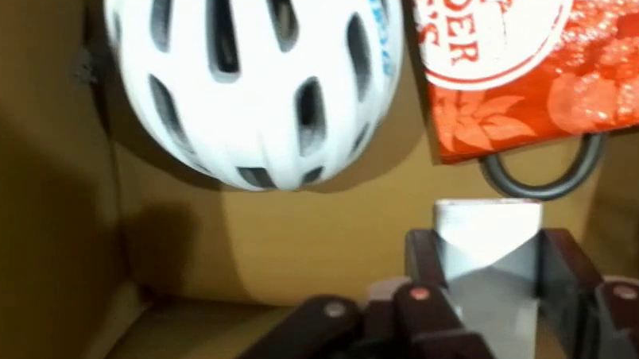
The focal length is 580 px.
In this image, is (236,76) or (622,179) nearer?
(236,76)

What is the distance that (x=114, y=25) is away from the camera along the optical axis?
419mm

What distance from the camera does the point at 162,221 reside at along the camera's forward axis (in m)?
0.593

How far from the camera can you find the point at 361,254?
22.68 inches

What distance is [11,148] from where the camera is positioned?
437 mm

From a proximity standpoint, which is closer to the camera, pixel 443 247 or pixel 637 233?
pixel 443 247

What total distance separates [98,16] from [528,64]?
1.184ft

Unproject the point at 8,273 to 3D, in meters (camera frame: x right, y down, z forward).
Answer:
(-0.217, 0.067, 0.436)

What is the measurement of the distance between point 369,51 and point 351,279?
0.268m

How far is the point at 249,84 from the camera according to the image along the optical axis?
384 mm

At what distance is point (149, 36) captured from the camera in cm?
39.3

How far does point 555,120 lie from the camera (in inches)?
18.39

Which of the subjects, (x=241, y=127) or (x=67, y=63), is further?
(x=67, y=63)

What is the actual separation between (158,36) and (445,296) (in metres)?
0.321

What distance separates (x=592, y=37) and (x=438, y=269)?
1.251ft

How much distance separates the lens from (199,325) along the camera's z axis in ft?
2.022

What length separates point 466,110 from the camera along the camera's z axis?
0.477m

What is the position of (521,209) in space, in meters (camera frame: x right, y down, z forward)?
(0.058, 0.008, 0.161)

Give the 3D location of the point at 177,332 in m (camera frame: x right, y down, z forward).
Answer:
(-0.144, 0.158, 0.612)

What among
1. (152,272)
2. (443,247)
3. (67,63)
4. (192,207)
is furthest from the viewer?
(152,272)

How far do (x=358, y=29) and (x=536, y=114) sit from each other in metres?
0.177

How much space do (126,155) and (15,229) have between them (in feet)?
0.474

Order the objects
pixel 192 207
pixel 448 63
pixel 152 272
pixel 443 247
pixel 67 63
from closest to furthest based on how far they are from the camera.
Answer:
1. pixel 443 247
2. pixel 448 63
3. pixel 67 63
4. pixel 192 207
5. pixel 152 272
